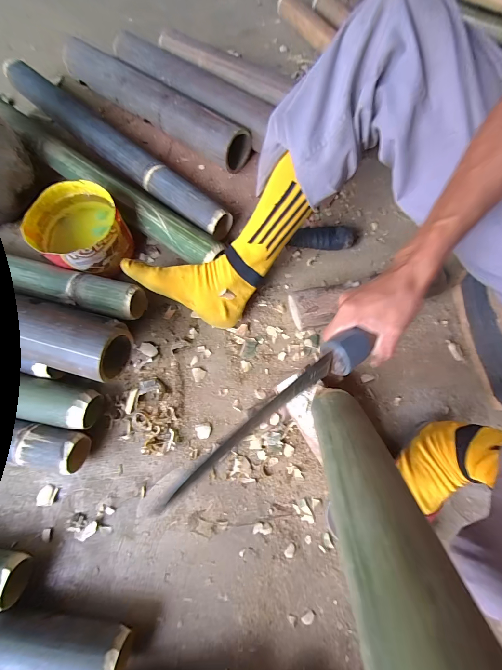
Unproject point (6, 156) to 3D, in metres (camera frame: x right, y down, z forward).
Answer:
(-0.436, -0.317, 0.518)

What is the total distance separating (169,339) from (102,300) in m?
0.125

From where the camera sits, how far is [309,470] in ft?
1.495

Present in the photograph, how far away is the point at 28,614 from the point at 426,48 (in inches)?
32.13

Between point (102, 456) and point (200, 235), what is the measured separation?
39.8 centimetres

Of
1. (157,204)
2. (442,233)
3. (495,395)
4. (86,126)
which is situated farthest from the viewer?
(86,126)

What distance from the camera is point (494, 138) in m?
0.271

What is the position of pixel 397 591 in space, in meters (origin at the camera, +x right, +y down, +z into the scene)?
(0.070, 0.123, 0.140)

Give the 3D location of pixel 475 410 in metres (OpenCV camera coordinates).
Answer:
(0.367, 0.124, 0.477)

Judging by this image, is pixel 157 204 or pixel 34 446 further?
pixel 157 204

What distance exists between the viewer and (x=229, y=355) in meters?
0.515

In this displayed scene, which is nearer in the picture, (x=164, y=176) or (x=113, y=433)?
(x=113, y=433)

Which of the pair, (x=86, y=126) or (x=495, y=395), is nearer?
(x=495, y=395)

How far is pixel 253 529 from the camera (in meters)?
0.433

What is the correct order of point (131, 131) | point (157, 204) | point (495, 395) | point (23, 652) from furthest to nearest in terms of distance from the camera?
point (131, 131), point (157, 204), point (495, 395), point (23, 652)

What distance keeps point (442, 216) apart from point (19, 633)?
672mm

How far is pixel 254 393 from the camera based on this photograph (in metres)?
0.493

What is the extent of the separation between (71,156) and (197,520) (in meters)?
0.702

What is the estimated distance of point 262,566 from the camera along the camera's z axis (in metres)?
0.418

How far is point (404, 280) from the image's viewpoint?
0.965 feet

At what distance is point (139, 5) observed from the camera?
0.953 metres

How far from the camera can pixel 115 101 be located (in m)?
0.663

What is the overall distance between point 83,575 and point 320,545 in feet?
1.119
